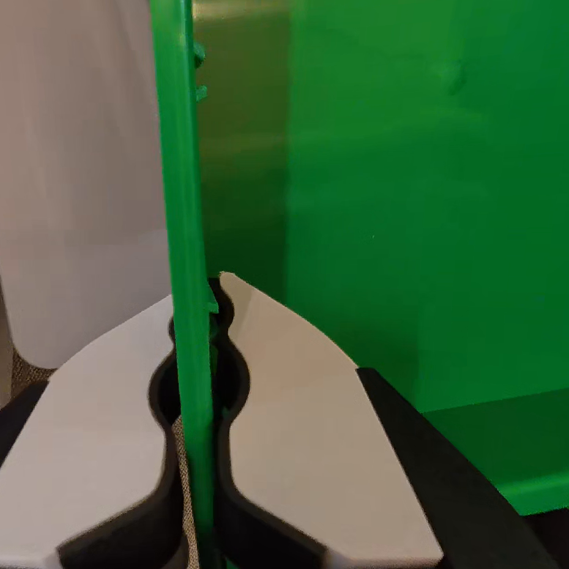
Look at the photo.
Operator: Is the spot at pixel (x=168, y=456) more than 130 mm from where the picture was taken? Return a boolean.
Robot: False
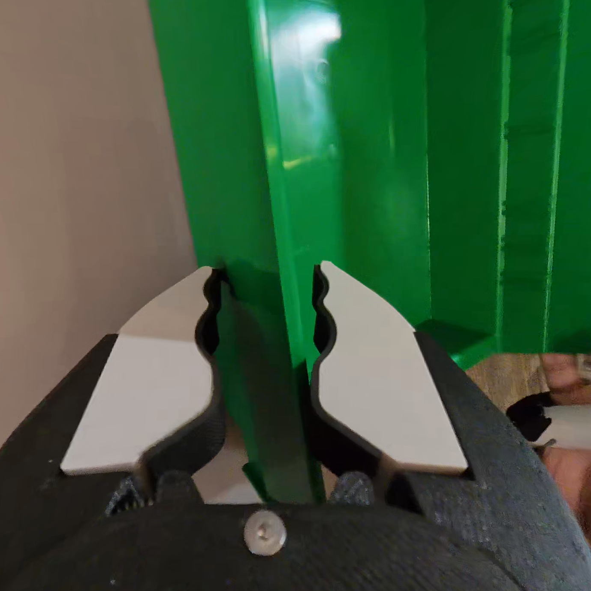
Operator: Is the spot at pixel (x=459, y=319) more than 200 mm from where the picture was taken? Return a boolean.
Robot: True
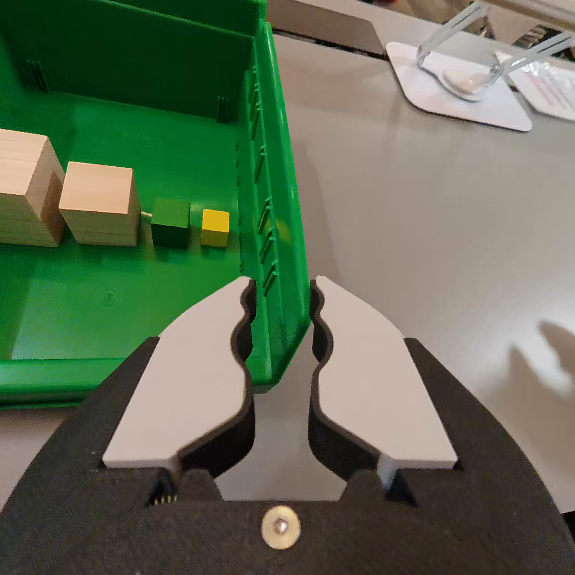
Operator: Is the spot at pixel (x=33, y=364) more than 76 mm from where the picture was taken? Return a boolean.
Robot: True
